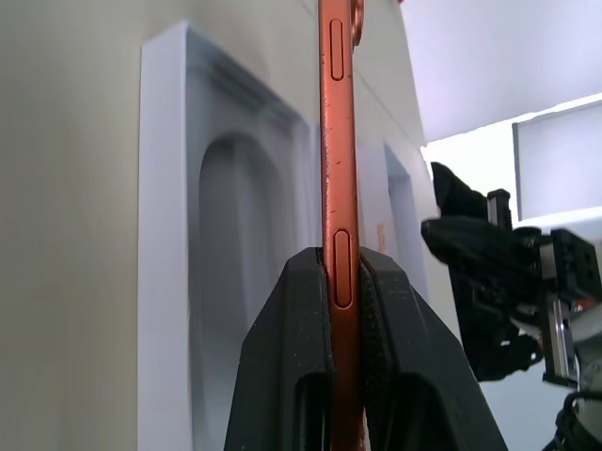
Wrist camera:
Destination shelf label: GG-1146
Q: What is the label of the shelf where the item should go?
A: The item should go to the shelf labelled GG-1146.
Q: In this picture, how far from the camera is the phone near (338,141)?
A: Looks like 89 millimeters.
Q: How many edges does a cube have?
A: Twelve edges
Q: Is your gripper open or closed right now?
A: Closed around an object
Q: Need to know the nearer one: the spot at pixel (102,305) or the spot at pixel (575,341).
A: The nearer one is the spot at pixel (102,305).
Q: How distant is the phone near (338,141) from the spot at pixel (575,319)?
A: Just about 189 millimeters.
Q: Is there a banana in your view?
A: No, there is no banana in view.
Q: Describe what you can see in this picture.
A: Your dark gripper fingers hold a slim orange-red phone edge-on above an open white box on a pale surface, with some black equipment off to the right.
